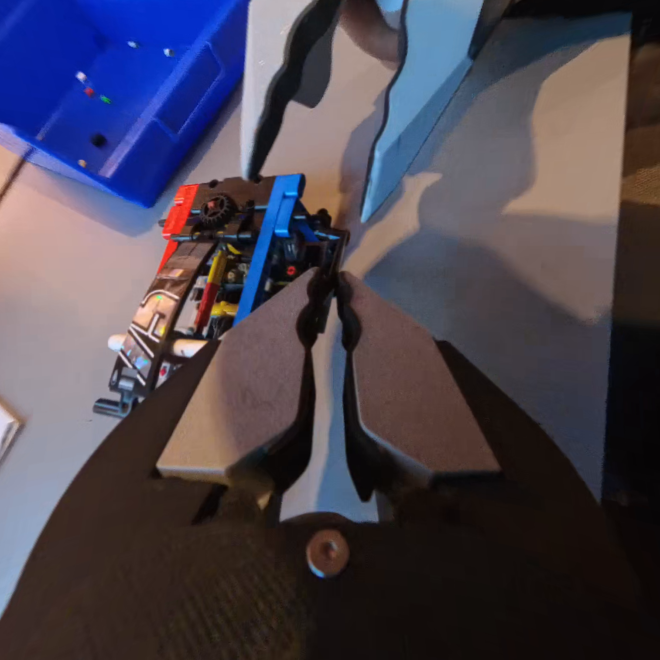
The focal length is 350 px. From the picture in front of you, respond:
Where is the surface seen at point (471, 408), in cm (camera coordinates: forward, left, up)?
(7.8, -3.1, -1.7)

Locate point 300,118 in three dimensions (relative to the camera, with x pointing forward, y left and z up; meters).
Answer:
(0.271, 0.024, 0.171)

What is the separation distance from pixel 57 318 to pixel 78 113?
272 mm

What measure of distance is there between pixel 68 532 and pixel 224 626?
31 millimetres

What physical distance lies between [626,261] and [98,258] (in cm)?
42.7

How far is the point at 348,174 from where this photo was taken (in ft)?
0.781

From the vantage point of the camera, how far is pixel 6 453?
26.9 centimetres

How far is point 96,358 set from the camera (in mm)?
268

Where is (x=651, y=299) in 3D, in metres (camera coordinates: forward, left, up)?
(0.246, -0.226, 0.023)

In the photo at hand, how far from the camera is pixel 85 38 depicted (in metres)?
0.406

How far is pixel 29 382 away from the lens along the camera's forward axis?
0.932 ft

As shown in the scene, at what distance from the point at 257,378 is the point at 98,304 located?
26.6cm

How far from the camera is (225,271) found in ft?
0.637

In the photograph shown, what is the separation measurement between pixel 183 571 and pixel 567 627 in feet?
0.162

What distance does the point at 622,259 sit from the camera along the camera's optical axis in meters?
0.261

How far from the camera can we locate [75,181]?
358 millimetres

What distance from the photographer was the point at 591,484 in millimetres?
146
